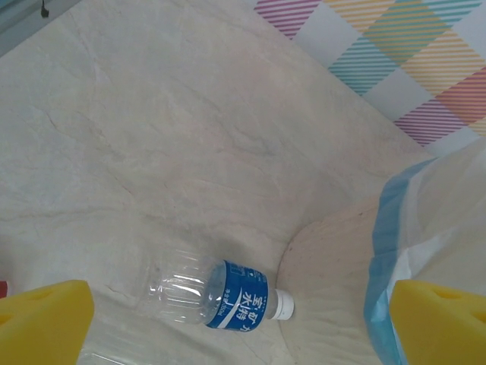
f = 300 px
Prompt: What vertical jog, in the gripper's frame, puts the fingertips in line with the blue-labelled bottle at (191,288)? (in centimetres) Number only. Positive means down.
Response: 17.2

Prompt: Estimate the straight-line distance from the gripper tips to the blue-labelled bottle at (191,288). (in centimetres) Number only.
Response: 25.0

